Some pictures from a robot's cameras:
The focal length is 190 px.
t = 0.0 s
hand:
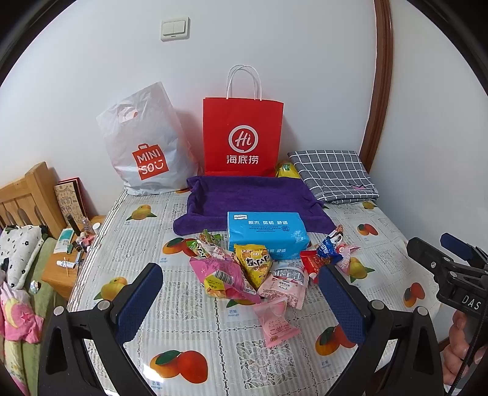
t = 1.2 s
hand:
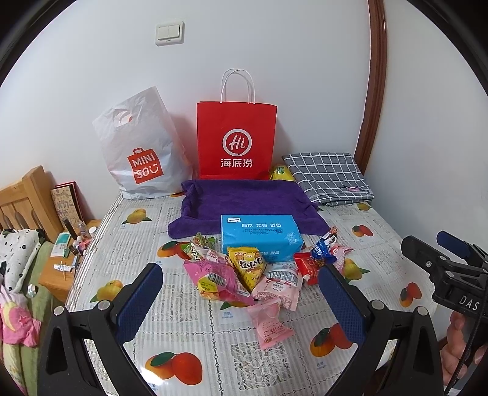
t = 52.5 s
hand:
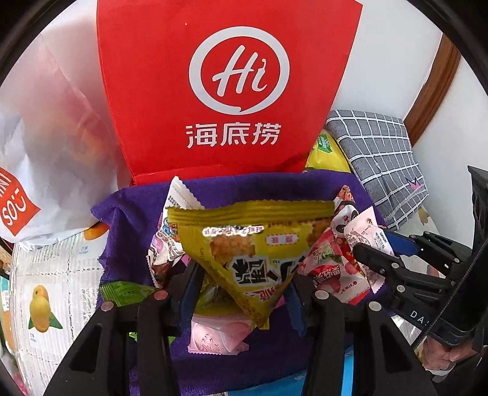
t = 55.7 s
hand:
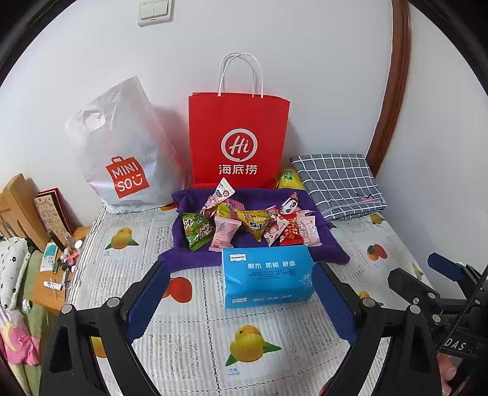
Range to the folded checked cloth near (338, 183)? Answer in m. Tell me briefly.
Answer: The folded checked cloth near (338, 183) sits about 0.541 metres away.
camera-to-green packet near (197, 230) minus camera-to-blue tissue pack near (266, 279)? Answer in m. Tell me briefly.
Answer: 0.089 metres.
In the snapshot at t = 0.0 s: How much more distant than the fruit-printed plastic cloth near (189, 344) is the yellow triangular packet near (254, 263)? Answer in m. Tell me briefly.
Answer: Something like 0.078 metres.
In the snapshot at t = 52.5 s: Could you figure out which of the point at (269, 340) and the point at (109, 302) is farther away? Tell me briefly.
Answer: The point at (269, 340) is further.
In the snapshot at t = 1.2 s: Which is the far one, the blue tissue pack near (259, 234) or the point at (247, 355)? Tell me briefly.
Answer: the blue tissue pack near (259, 234)
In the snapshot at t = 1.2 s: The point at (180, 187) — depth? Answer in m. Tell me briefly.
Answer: Estimated at 0.549 metres.
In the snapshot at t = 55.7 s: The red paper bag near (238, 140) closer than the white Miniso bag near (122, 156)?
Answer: No.
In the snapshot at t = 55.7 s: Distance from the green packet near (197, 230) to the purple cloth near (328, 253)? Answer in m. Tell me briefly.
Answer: Close to 0.275 metres.
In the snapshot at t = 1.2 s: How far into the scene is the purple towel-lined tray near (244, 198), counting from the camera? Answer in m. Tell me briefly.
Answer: Around 0.552 metres.
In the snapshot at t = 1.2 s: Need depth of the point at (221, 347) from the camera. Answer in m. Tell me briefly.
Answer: Estimated at 0.220 metres.
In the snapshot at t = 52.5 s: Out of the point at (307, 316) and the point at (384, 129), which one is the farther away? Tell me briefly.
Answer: The point at (384, 129), I'd say.
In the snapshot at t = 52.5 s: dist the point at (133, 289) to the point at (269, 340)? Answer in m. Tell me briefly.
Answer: Roughly 0.126 metres.
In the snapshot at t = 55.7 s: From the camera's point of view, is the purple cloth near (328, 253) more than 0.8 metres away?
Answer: No.
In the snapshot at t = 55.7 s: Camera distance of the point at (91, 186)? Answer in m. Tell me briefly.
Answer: Close to 0.362 metres.
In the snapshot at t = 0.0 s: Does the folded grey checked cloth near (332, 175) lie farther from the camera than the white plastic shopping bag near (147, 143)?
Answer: Yes.
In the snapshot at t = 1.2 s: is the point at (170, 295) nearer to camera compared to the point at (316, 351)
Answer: No.
